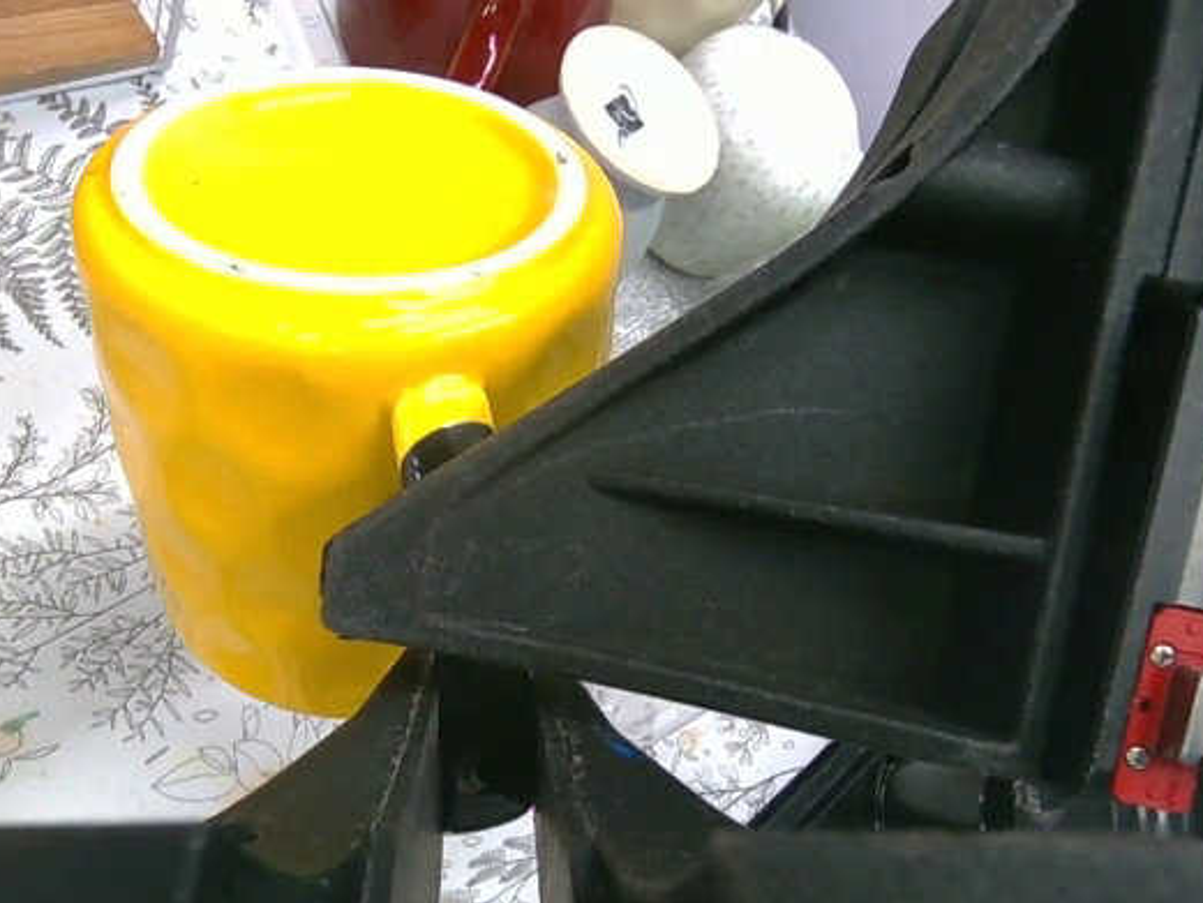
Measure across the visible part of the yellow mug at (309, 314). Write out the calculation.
True span ≈ 9.3 cm
Edge pixels: (146, 547), (468, 90)
Span in the image = √((468 - 146)² + (547 - 90)²) = 559 px
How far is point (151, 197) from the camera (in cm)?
12.6
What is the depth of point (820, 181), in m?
0.380
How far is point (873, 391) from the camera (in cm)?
10.4
